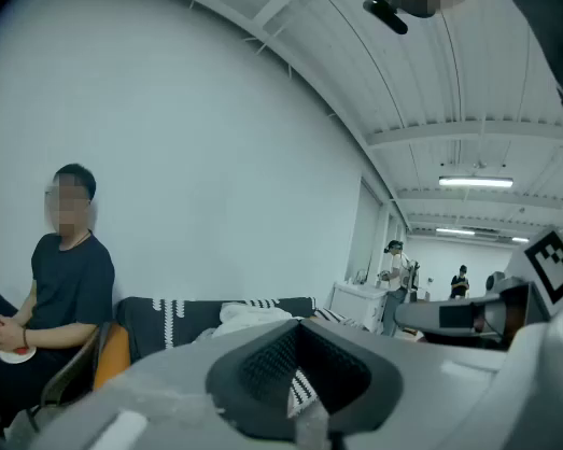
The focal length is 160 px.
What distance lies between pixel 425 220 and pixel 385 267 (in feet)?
6.779

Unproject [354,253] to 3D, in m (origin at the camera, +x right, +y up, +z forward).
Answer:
(1.261, -0.484, 2.635)

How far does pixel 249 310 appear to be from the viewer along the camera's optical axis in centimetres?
96.4

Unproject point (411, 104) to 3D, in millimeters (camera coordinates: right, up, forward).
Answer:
(1401, 1367, 1287)

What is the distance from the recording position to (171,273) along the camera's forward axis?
79.9 cm

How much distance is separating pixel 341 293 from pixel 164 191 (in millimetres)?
1949

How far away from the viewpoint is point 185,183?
0.852 metres

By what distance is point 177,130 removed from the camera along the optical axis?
79.7 cm

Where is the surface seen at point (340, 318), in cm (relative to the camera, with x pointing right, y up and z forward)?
(52.8, -83.5, 128.0)

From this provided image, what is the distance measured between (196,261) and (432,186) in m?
4.054

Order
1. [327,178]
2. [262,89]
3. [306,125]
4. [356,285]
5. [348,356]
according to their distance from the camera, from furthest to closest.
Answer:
[356,285], [327,178], [306,125], [262,89], [348,356]

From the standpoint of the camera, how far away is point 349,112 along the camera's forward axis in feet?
5.799

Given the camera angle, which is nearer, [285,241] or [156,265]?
[156,265]

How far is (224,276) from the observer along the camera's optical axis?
1.003 meters

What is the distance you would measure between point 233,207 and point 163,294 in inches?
26.21

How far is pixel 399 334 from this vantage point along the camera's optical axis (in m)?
2.079

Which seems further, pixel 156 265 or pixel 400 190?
pixel 400 190

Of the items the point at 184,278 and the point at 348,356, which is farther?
the point at 184,278

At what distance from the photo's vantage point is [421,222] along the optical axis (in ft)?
12.931

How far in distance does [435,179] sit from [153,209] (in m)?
3.923

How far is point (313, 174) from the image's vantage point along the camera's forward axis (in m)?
1.555

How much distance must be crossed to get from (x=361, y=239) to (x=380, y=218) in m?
1.095

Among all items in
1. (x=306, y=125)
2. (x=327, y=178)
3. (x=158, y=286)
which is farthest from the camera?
(x=327, y=178)
